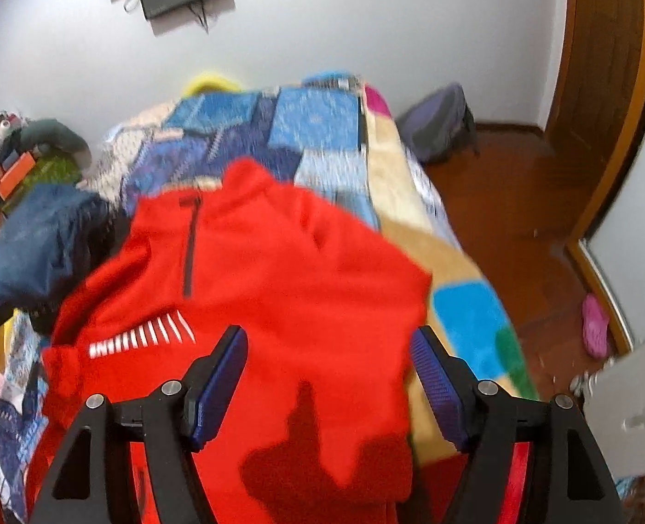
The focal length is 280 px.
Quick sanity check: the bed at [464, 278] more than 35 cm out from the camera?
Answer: nope
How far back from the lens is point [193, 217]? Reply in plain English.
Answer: Seen from the camera, point [193, 217] lies at a depth of 31.7 cm.
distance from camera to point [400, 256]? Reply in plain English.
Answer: From the lens, point [400, 256] is about 26.1 cm away.
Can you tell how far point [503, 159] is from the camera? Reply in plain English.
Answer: From the viewpoint of this photo, point [503, 159] is 127.0 cm away.
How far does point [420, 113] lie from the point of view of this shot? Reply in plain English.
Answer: The range from the camera to point [420, 113] is 115.1 cm.
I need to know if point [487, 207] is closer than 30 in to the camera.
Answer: nope
